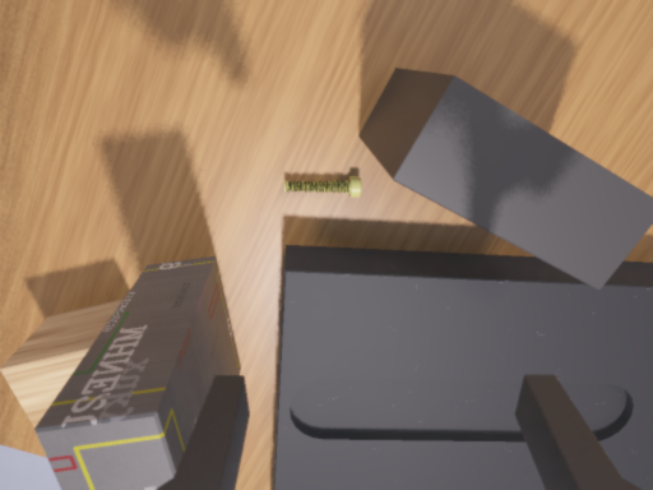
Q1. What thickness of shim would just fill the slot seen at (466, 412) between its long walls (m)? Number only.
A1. 0.037

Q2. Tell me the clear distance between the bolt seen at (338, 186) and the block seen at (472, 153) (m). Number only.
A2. 0.015

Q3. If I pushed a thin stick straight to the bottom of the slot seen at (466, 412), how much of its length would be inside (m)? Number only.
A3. 0.006

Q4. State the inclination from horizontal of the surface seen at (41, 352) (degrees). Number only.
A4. 89

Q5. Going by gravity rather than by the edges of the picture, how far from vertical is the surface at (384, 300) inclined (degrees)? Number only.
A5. 90

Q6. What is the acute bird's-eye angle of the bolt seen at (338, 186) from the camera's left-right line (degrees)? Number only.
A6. 1

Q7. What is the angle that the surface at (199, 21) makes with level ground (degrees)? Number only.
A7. 0

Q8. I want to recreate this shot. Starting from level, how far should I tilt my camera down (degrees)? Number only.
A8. 68

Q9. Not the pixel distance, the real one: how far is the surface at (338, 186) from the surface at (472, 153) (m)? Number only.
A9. 0.084

